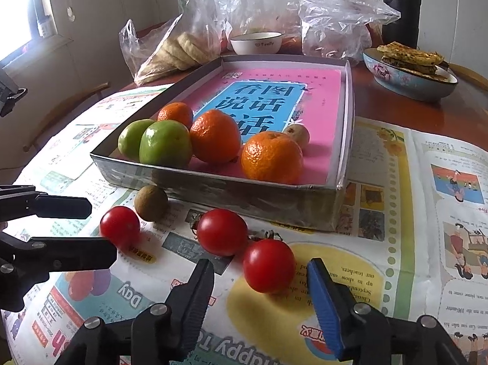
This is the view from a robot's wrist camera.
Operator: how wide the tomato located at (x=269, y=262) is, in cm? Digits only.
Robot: 2.7
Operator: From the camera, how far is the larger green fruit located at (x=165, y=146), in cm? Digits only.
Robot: 14.9
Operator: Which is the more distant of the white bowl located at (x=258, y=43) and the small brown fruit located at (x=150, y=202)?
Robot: white bowl
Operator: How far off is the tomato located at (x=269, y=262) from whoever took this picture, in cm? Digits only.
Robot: 11.5
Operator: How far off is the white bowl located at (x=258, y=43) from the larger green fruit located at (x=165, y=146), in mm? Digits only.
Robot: 375
